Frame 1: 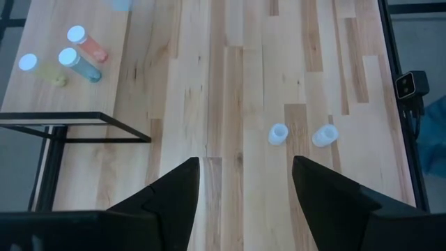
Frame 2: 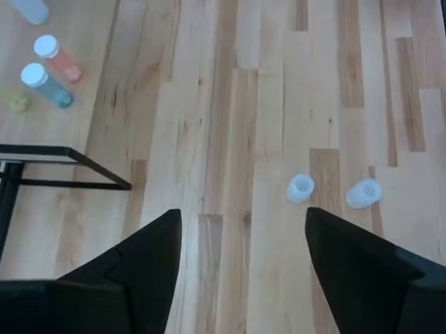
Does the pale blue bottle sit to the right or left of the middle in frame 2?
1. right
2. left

2.

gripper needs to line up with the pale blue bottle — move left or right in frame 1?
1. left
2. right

1.

